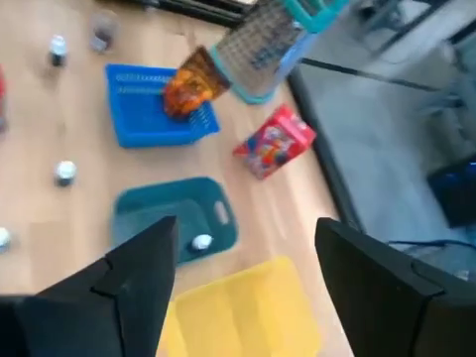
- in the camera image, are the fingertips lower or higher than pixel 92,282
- higher
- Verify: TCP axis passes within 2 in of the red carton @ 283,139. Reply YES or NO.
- NO
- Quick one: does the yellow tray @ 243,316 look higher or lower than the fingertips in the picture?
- lower
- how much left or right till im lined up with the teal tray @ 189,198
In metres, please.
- 0.056 m left
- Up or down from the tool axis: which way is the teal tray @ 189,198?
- down
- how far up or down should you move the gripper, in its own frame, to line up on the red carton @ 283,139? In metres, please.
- 0.063 m down
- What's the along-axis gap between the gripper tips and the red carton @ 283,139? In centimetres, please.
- ~38.3 cm
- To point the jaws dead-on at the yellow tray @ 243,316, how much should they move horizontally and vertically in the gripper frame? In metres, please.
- 0.021 m right; 0.283 m down
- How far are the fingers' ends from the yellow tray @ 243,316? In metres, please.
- ~0.381 m
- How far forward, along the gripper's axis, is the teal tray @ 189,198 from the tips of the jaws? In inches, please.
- ~13.4 in
